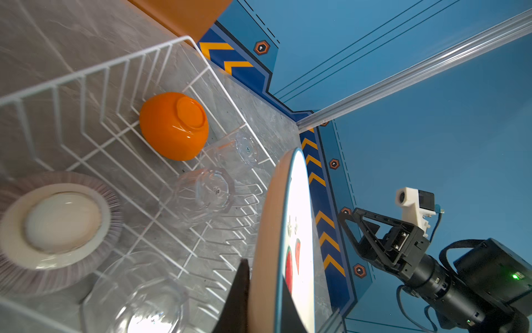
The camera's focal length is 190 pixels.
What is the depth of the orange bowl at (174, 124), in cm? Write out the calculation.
Actual size ≈ 9.6 cm
Edge pixels: (160, 153), (187, 96)
Size in the image = √((187 - 160)² + (153 - 96)²) = 63 px
Distance = focal length · actual size / size in the image = 190 · 9.6 / 63 = 29.0 cm
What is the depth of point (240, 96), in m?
0.571
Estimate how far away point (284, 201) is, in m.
0.086
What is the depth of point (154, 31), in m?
0.388
